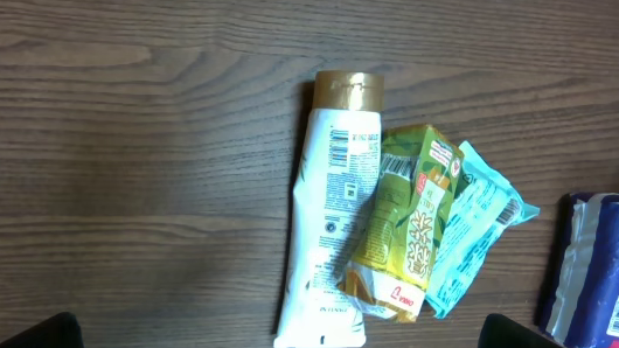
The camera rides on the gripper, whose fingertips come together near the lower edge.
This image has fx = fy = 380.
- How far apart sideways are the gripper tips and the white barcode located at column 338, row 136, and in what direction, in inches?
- right 1.7 in
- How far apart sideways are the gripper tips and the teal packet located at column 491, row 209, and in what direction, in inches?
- right 6.7 in
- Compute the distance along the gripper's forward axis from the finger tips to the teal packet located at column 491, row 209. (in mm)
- 190 mm
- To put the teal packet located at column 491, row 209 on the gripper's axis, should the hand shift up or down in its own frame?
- down
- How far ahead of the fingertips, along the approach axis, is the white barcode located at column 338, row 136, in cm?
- 18.0 cm
